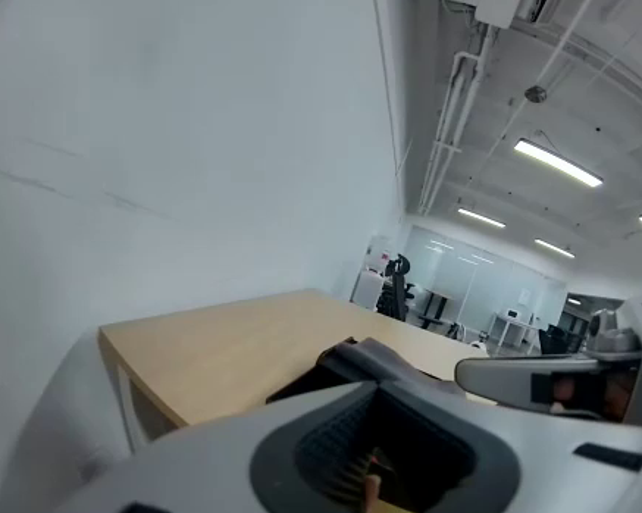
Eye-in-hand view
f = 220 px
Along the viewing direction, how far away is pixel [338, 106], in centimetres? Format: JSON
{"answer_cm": 85.5}

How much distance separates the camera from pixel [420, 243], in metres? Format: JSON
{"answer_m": 4.164}

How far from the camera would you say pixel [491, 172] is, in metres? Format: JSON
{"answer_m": 3.218}

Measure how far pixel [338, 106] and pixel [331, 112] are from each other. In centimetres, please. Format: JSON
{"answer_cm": 6.2}

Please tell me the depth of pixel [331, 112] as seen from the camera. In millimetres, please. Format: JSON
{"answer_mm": 832}

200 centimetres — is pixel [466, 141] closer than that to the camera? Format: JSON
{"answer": false}

